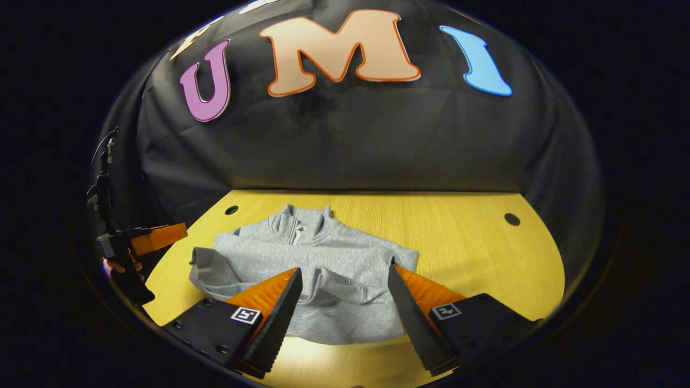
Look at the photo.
[request] Figure out whether the point at (415, 159) or the point at (377, 303) is nearer the camera.
[reply] the point at (377, 303)
[request] Give me the range from the camera to the point at (443, 203). A rough figure will do.
[reply] 38 centimeters
[request] Please verify whether the lens is less than 15 centimeters from the point at (295, 265).
[reply] no
[request] How far apart are the point at (295, 265) and the point at (440, 151) in real space, point to point? A rough figure will do.
[reply] 41 centimeters
[request] I need to know if the point at (309, 215) is closer than 60 centimeters to the camera.
[reply] yes
[request] Is the point at (325, 77) less than 20 centimeters out from the lens?
[reply] no
